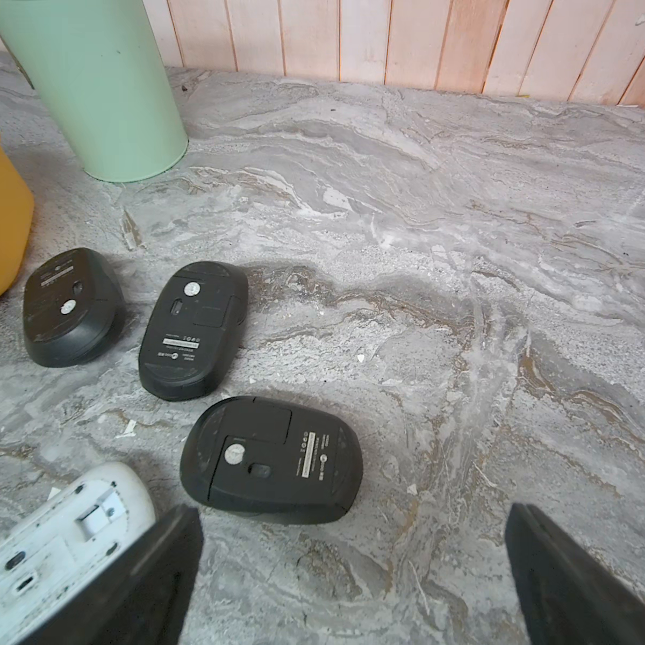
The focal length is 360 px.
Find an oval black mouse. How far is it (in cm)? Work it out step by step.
Pixel: (196, 323)
Edge pixels: (170, 400), (219, 263)
Apparent span = √((219 - 170)² + (400 - 263)²) = 145 px
True span ≈ 9.3 cm
Depth = focal length · true span / apparent span = 360 · 9.3 / 145 = 23.1 cm
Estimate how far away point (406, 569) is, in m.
0.194
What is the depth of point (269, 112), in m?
0.433
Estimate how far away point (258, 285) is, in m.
0.294
